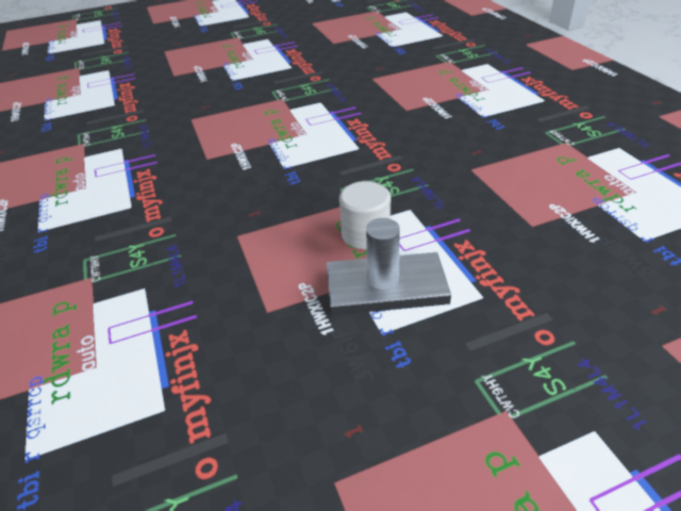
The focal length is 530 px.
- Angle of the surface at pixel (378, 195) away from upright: 90 degrees
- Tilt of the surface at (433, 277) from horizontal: 0 degrees
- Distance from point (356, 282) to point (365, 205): 4.4 cm
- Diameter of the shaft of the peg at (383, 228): 1.7 cm
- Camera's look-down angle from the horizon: 42 degrees
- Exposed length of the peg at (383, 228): 3.5 cm
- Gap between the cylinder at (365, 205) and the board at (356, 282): 1.4 cm
